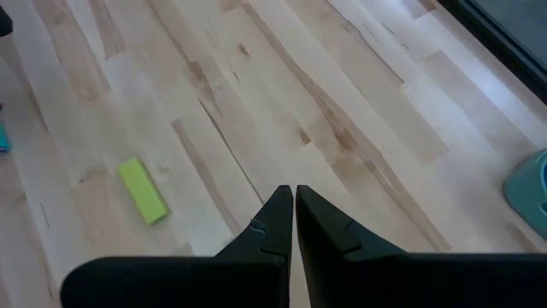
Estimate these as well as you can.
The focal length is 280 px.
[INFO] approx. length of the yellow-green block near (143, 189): 3.0in.
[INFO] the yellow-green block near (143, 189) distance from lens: 11.8in.
